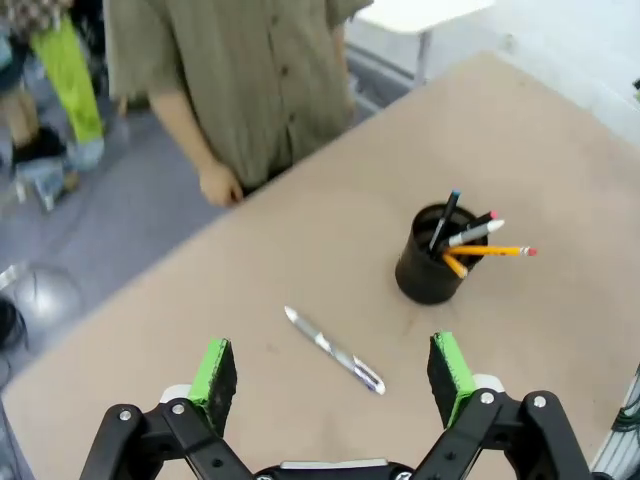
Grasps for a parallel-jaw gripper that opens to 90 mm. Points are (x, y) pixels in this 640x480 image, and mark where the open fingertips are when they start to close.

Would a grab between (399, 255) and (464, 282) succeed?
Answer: Yes

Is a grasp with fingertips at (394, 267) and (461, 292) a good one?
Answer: No

